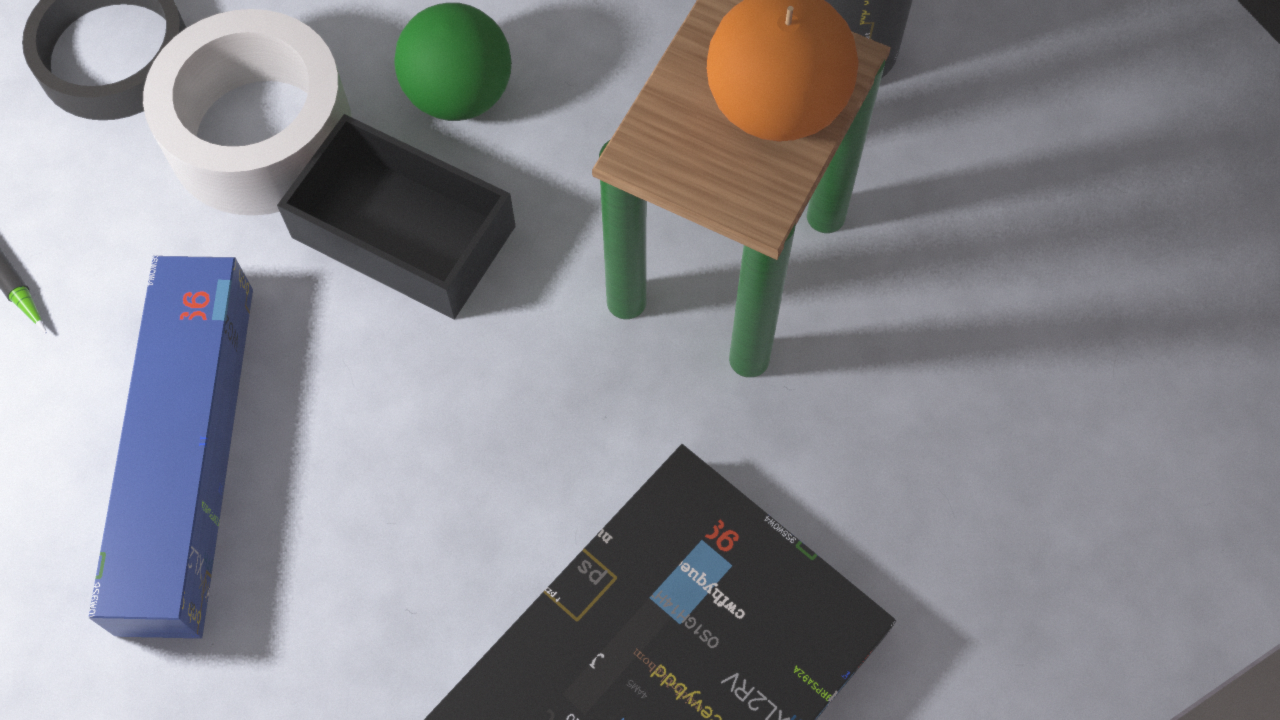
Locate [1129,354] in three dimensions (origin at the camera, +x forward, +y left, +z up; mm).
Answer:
(806, -268, 3)

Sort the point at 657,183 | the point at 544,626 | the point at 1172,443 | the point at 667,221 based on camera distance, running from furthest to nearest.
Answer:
the point at 667,221 > the point at 1172,443 > the point at 544,626 > the point at 657,183

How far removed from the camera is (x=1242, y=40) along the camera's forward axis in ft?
2.917

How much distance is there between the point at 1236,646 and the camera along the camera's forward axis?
740mm

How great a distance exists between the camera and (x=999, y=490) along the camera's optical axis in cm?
77.4

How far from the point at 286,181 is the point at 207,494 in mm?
185

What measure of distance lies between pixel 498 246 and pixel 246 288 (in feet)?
0.460

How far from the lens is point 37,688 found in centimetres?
73.4

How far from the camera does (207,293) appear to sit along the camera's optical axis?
77.7cm

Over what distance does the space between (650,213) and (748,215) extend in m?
0.182

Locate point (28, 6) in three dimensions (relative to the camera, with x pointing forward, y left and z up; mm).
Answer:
(902, 375, 217)

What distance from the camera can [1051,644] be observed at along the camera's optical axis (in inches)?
29.18

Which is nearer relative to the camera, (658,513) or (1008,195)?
(658,513)

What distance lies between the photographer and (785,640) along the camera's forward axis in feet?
2.360

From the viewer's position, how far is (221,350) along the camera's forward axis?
30.12 inches

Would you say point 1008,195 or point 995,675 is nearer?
point 995,675

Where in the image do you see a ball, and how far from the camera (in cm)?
(453, 61), 81.2 cm

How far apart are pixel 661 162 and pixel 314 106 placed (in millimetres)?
240
